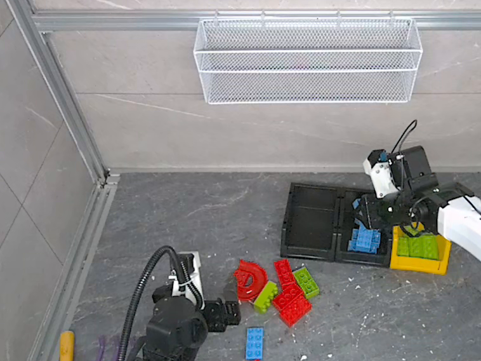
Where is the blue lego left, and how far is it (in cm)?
(256, 337), 91.6 cm
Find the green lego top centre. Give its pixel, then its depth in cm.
(310, 288), 99.0 cm
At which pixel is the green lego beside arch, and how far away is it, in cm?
(268, 293), 97.0 cm
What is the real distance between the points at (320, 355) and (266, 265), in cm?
24.1
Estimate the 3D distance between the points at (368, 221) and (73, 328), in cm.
64.2
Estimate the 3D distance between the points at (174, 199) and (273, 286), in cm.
37.5
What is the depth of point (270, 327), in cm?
94.7
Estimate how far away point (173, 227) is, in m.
1.119
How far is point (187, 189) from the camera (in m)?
1.196
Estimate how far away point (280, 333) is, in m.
0.944
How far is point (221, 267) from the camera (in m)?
1.045
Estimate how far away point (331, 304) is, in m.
0.986
